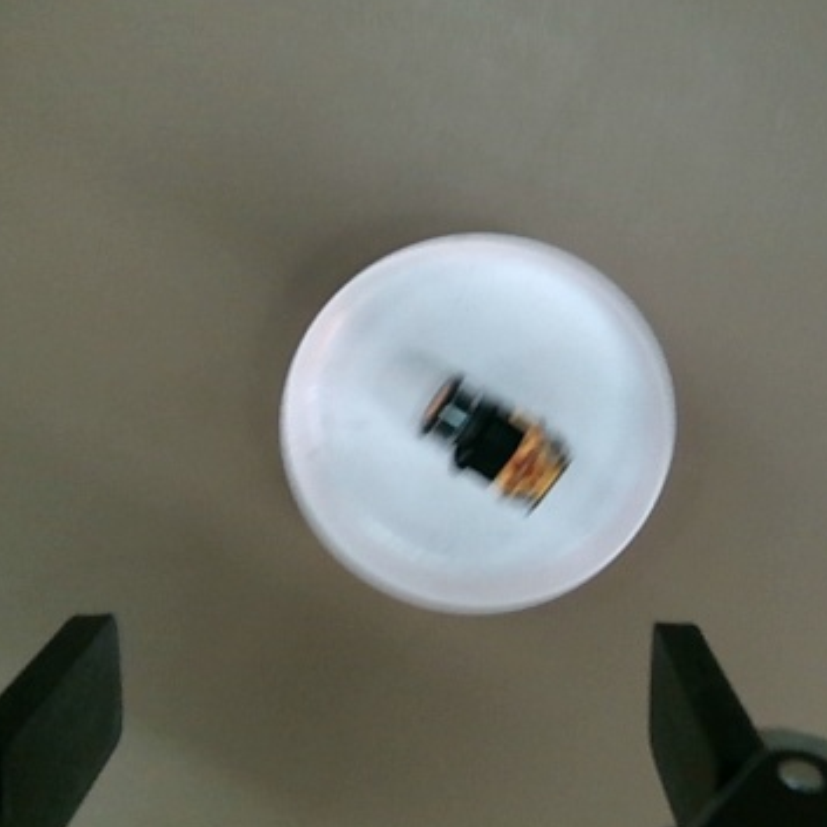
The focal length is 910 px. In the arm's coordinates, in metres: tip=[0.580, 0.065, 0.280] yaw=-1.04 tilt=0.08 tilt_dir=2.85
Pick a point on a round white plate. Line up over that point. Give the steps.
Round white plate: at (507, 312)
Going straight down, the gripper lands at: (458, 343)
Gap right in the image ≈ 0.024 m
Gap up in the image ≈ 0.015 m
Image right, in the arm's axes = (cos(yaw), sin(yaw)) = (cos(-1.04), sin(-1.04)) = (0.506, -0.862)
Image up, in the arm's axes = (-sin(yaw), cos(yaw)) = (0.862, 0.506)
Move = gap right × image right + gap up × image up = 0.024 × (0.506, -0.862) + 0.015 × (0.862, 0.506) = (0.025, -0.013) m
New position = tip + move = (0.580, 0.065) + (0.025, -0.013) = (0.605, 0.052) m
Distance to move = √(0.025² + (-0.013)²) = 0.028 m
Lined up before moving (within 0.02 m)? 0.028 ≥ 0.02, so no
